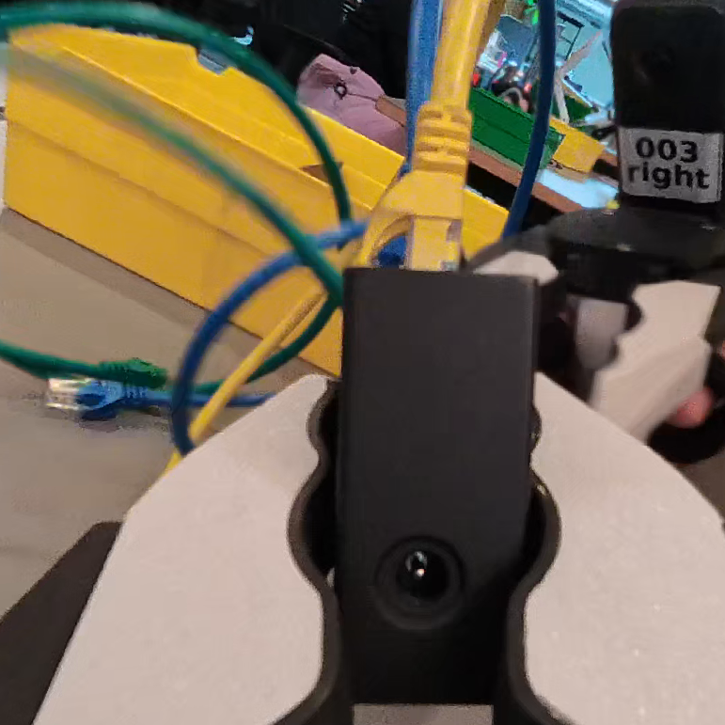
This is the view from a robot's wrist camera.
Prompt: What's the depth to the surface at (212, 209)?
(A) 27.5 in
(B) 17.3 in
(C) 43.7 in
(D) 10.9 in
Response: B

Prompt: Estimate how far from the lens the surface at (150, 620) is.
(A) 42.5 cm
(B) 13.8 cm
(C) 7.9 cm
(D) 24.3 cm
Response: C

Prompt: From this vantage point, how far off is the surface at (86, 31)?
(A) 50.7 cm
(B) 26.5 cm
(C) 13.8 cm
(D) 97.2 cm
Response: A

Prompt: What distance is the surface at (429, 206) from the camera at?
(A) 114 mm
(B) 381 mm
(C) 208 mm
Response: A

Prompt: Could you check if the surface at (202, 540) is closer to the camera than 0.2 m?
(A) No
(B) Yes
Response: B

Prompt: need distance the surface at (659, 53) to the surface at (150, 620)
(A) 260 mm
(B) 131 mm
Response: A

